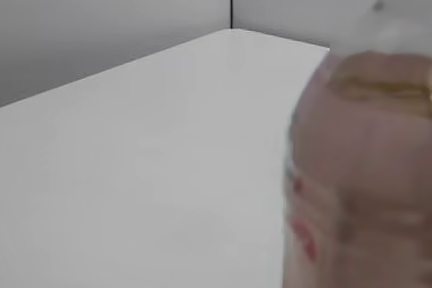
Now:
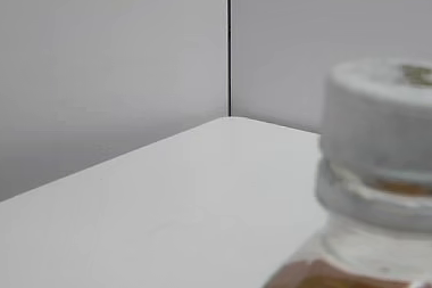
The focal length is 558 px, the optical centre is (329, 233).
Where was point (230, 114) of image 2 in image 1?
[232, 26]
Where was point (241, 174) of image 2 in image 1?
[247, 81]
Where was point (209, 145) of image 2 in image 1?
[213, 54]
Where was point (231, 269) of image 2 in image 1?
[244, 162]
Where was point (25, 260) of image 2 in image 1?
[49, 150]
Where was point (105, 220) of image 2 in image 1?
[120, 118]
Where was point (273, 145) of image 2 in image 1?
[276, 55]
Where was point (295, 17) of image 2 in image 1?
out of view
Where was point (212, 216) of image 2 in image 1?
[222, 117]
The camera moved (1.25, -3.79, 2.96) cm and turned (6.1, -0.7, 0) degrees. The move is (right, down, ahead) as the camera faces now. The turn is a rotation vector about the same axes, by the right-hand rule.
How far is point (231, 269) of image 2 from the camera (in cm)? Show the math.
Same point in image 1: (244, 162)
Lens distortion: small
With the camera's turn undone = (244, 162) rotated by (-6.1, 0.7, 0) degrees = (252, 222)
Disparity in y = 222 − 269 = -47 px
Pixels from centre = 222 − 233 = -11 px
Depth = (focal length × move down − pixels from centre × move ahead) / disparity = (558 × (-3.79) − (-11) × 2.96) / (-47) = (-2114.82 − (-32.56)) / (-47) = -2082.26 / (-47) = 44.3 cm
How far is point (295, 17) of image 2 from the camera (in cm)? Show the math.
Same point in image 1: out of view, so can't triangulate
Depth by eye ≈ 71.1 cm
